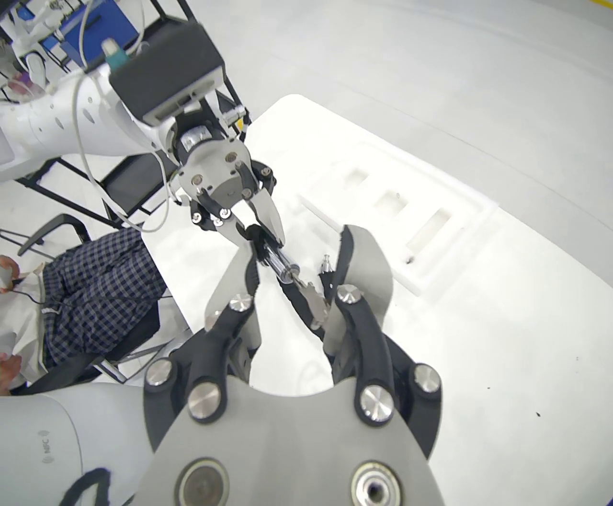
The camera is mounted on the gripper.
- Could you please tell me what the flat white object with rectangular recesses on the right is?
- It appears to be a white tray with cut-out slots for holding parts.
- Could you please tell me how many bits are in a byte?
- Eight bits
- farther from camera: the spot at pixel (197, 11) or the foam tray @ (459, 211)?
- The spot at pixel (197, 11)
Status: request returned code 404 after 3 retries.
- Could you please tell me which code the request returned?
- The request returned code 404.
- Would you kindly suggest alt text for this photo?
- Two robot grippers meet over a white table, with a recessed white tray nearby and a seated person at the left.
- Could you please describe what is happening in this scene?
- A gripper in the foreground reaches over a white surface towards some small metallic and dark parts, while a second robot arm with its own gripper comes in from the upper left. A white tray with recesses lies nearby, and a person in checked clothing is seated at the left.
